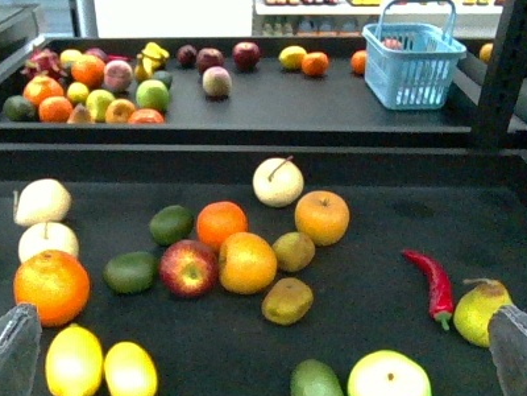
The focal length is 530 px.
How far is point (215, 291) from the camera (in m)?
0.771
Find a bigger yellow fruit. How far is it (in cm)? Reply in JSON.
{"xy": [73, 363], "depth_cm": 58.1}
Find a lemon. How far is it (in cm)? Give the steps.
Position in the image: (129, 374)
Edge pixels: (105, 382), (155, 366)
Size in pixels = √((155 − 105)² + (382 − 366)²) = 52 px
Real size ≈ 5.9 cm
Distance from the camera = focal length × real size / size in pixels = 530 × 5.9 / 52 = 60.1 cm
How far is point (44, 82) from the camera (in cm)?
144.2
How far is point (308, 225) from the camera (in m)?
0.857
